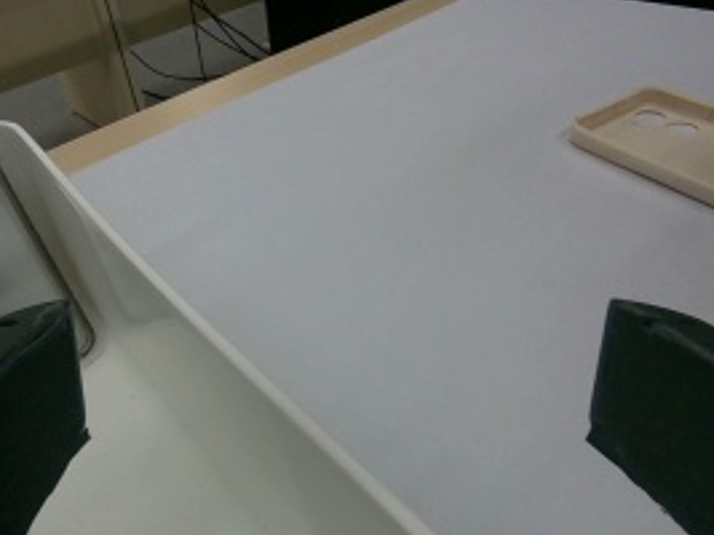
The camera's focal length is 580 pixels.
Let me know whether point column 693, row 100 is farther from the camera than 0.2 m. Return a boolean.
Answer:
true
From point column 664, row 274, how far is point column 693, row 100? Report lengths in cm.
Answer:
~17.1 cm
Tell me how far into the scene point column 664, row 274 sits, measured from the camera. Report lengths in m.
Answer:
~0.288 m
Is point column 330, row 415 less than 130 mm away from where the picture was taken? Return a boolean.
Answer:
false
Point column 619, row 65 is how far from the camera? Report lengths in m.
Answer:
~0.463 m
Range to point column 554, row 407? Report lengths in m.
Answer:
~0.230 m
